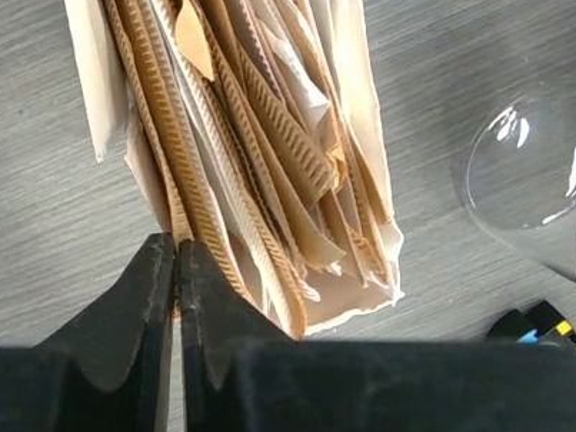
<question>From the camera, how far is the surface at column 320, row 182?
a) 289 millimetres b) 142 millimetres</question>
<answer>b)</answer>
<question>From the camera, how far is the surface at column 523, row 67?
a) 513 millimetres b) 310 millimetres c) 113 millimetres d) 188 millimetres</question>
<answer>b)</answer>
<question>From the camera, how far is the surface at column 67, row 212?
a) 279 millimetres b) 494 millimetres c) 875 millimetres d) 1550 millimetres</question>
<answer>a)</answer>
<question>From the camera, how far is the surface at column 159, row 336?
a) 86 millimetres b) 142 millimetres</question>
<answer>a)</answer>
